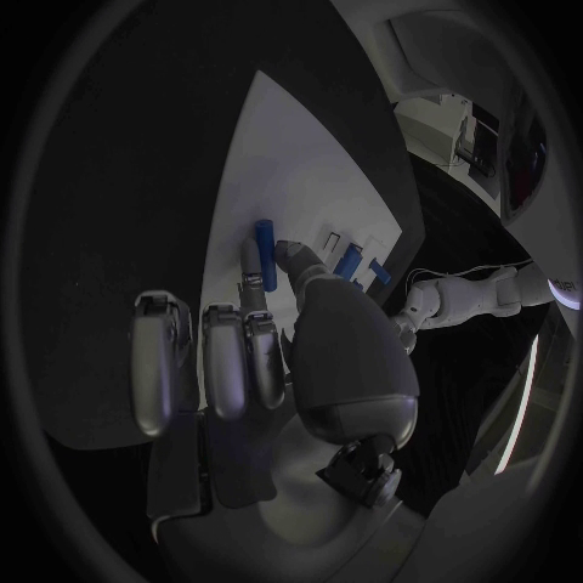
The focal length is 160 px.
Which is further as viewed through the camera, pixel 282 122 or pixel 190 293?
pixel 190 293

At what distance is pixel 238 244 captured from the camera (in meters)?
0.128

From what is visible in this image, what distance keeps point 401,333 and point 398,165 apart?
1.079 feet

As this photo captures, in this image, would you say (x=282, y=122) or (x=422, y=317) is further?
(x=422, y=317)

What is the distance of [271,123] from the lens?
8.8 centimetres

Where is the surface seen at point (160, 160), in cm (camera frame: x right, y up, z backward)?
(-7.5, 6.2, -6.7)

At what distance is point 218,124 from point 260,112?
2.8 cm

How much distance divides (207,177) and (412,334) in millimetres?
469

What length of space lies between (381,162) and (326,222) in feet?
0.349

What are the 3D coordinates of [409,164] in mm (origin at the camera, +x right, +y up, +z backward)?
(209, 173, -201)

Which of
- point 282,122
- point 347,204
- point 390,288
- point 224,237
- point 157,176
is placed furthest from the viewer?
point 390,288

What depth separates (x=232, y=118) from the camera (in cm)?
7.6

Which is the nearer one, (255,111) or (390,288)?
(255,111)

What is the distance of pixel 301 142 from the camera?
0.348 ft

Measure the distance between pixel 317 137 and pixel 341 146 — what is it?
0.103ft

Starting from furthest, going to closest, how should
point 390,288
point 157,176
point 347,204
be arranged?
point 390,288 → point 347,204 → point 157,176

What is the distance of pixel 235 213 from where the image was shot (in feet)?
0.365

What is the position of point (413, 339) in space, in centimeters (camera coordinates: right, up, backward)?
(31.1, -9.6, -32.7)

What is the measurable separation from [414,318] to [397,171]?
31.9 centimetres

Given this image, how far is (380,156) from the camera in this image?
0.514 feet

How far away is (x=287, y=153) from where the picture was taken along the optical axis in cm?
10.6

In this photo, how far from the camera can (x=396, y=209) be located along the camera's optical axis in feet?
0.815

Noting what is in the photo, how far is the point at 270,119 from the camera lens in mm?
86
